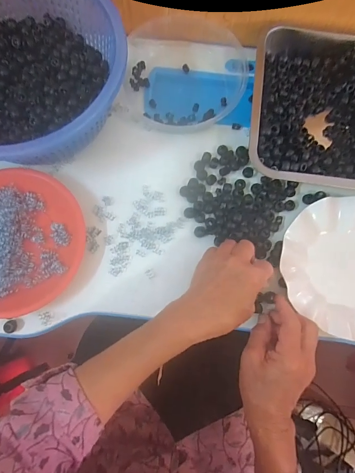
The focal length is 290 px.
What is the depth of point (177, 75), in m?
0.416
